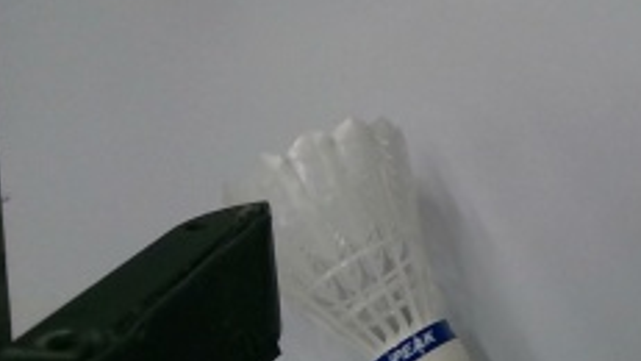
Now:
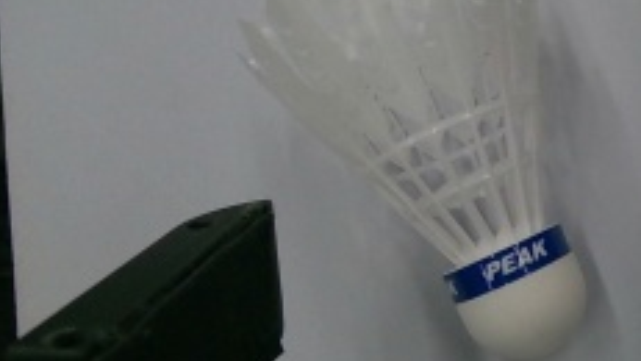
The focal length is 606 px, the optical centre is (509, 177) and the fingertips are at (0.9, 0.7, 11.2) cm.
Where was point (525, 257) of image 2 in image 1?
[419, 343]
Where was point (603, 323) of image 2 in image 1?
out of view
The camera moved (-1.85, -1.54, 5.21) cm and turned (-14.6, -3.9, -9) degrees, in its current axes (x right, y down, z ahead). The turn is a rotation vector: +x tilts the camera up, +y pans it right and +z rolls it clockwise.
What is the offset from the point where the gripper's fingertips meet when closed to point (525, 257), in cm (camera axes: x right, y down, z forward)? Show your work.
In image 1: (419, 343)
Lens distortion: small
With the camera's turn undone = (419, 343) rotated by (14.6, 3.9, 9) degrees = (451, 172)
Parallax in y = 172 - 257 = -85 px
Pixels from centre = 172 - 177 = -5 px
Depth = (focal length * move down - pixels from centre * move ahead) / parallax = (606 * (-1.54) - (-5) * 5.21) / (-85) = (-933.24 - (-26.05)) / (-85) = -907.19 / (-85) = 10.7 cm
Right of the camera = (x - centre x) * depth / focal length = (525 - 509) * 10.7 / 606 = 0.3 cm
Down from the camera = (y - centre y) * depth / focal length = (257 - 177) * 10.7 / 606 = 1.4 cm
Offset = (right, down, depth) - fingertips = (0.3, 1.4, 10.7) - (0.9, 0.7, 11.2) = (-0.6, 0.7, -0.5) cm
Between the fingers? yes
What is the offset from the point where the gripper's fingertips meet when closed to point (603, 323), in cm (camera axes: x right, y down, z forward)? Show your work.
In image 1: out of view, so can't triangulate
Depth by eye ≈ 13.0 cm
Right of the camera = (x - centre x) * depth / focal length = (603 - 509) * 13.0 / 606 = 2.0 cm
Down from the camera = (y - centre y) * depth / focal length = (323 - 177) * 13.0 / 606 = 3.1 cm
Offset = (right, down, depth) - fingertips = (2.0, 3.1, 13.0) - (0.9, 0.7, 11.2) = (1.1, 2.4, 1.8) cm
Between the fingers? no
